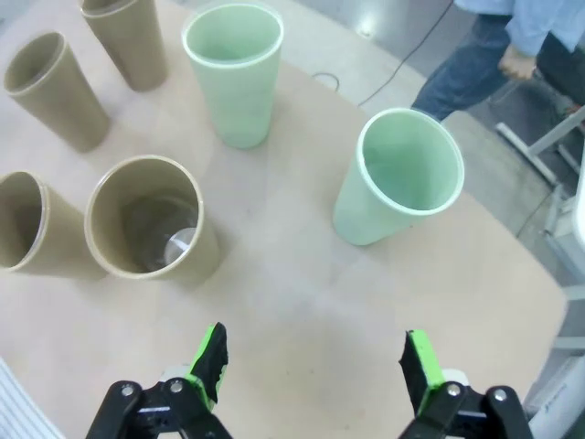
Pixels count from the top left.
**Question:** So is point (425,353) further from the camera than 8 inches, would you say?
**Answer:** No

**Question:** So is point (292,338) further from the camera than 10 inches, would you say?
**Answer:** Yes

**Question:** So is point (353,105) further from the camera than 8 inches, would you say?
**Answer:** Yes

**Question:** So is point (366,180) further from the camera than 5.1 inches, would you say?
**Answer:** Yes

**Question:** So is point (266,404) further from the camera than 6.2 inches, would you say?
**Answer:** Yes

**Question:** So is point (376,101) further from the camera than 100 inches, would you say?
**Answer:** No

